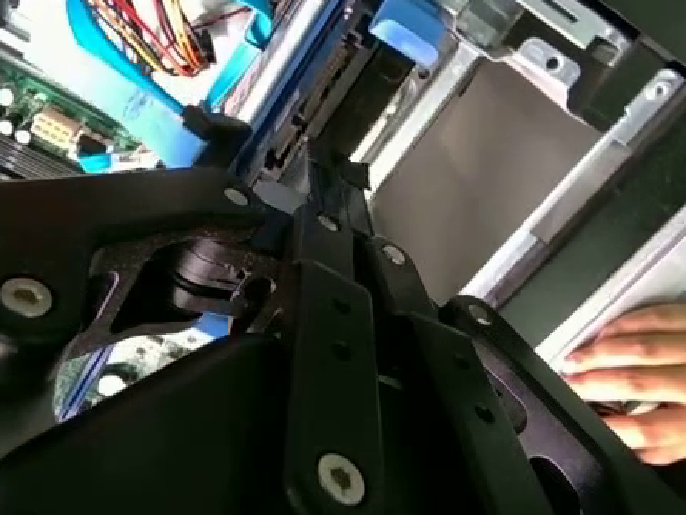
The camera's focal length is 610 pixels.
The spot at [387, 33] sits 139mm from the camera.
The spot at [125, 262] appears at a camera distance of 91mm.
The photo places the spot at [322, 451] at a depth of 67mm.
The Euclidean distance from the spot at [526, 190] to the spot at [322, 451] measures 162mm.
